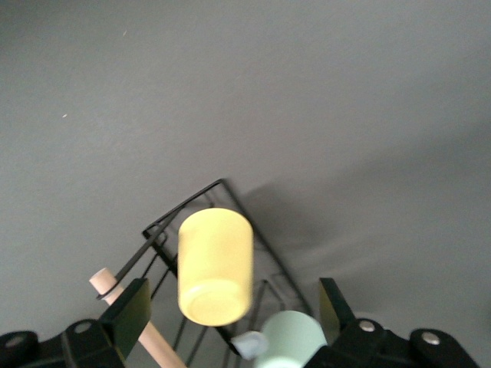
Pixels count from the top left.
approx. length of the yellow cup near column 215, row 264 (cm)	10.1
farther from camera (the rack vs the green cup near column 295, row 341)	rack
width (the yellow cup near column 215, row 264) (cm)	6.6
